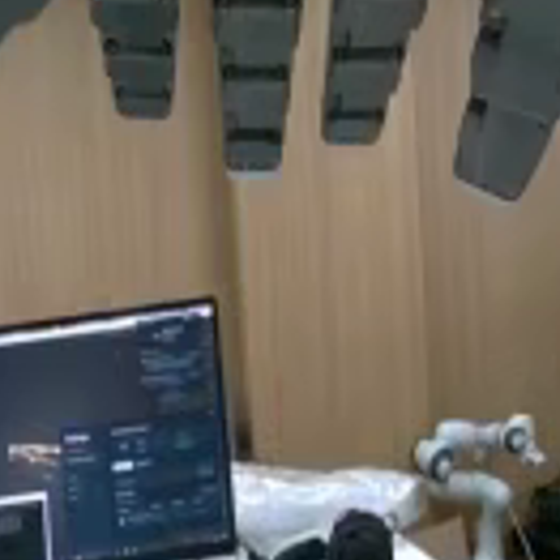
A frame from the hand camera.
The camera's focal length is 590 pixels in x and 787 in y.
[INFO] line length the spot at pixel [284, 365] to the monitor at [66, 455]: 1.8 metres
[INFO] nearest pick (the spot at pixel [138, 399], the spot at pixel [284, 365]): The spot at pixel [138, 399]
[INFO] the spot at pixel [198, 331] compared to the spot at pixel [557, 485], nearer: The spot at pixel [198, 331]
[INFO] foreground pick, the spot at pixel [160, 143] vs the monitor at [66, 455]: The monitor at [66, 455]
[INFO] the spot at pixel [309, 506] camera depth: 1.1 metres
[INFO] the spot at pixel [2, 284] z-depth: 2.6 metres
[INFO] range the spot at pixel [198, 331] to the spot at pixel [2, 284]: 2.0 metres
